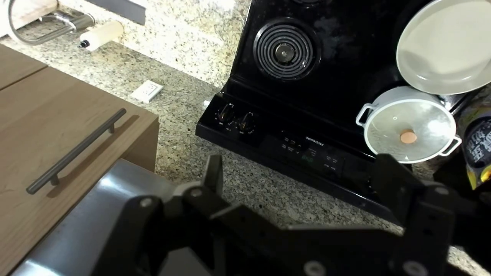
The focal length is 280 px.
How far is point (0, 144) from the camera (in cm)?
42.9
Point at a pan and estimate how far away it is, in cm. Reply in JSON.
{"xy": [446, 48], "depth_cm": 80.6}
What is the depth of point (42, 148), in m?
0.445
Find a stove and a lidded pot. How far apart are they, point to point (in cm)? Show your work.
Stove: at (337, 57), depth ≈ 93.2 cm
Lidded pot: at (410, 118), depth ≈ 87.1 cm
Offset in the image plane ≈ 29.2 cm
Depth offset = 93.2 - 87.1 = 6.1 cm
Straight-line distance = sqrt(offset in the image plane^2 + depth offset^2) = sqrt(29.2^2 + 6.1^2) = 29.8 cm
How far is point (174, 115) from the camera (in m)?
1.015
